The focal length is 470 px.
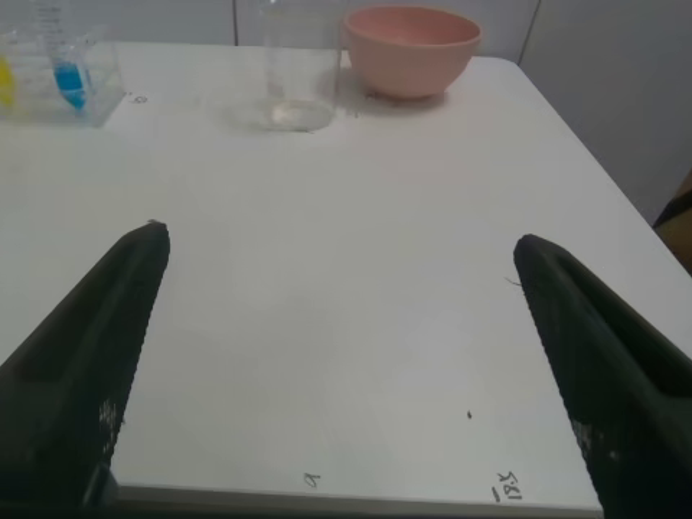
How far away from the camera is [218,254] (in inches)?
12.68

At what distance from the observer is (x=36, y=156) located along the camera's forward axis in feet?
1.298

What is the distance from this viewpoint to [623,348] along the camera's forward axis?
90mm

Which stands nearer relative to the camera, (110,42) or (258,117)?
(258,117)

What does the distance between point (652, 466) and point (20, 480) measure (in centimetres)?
9.4

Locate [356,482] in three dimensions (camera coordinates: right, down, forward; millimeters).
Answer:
(5, 103, 216)

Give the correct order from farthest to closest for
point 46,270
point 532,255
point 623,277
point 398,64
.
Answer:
point 398,64, point 623,277, point 46,270, point 532,255

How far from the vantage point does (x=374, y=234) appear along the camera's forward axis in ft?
1.168

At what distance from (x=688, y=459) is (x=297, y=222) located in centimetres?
30.4

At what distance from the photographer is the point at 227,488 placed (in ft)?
0.677

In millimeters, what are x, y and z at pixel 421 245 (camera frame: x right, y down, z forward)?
(55, -10, 351)

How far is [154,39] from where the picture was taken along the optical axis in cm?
62.7

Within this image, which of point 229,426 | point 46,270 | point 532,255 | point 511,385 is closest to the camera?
point 532,255

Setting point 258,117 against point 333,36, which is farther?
point 258,117

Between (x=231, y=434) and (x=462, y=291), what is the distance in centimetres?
17.4

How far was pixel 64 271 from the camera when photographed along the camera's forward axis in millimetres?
296

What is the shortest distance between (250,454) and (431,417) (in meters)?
0.095

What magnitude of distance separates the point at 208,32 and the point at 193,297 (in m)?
0.484

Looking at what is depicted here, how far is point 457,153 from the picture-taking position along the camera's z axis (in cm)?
46.0

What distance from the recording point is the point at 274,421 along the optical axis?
234 millimetres

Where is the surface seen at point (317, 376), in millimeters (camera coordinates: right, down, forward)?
(-16, 65, 256)

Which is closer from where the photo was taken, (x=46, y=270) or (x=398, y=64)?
(x=46, y=270)

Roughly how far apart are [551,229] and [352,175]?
0.544 ft
